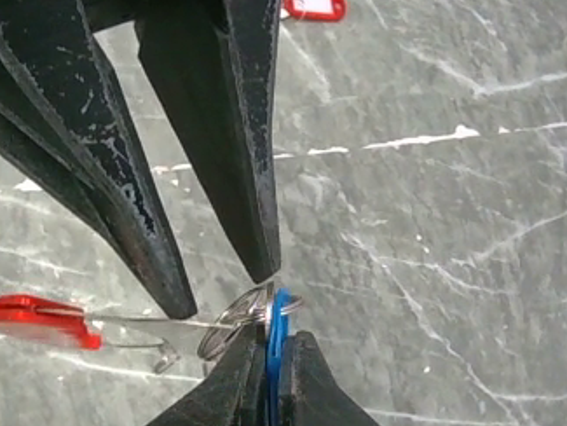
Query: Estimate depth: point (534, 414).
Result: 50.1cm.
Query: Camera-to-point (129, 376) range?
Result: 40.2cm.
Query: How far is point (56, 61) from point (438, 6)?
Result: 44.9cm.
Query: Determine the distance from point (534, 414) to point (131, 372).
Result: 30.1cm.
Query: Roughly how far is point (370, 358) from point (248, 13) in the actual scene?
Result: 35.2cm.
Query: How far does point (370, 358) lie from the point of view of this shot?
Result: 46.0cm.
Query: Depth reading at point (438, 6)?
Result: 52.5cm.
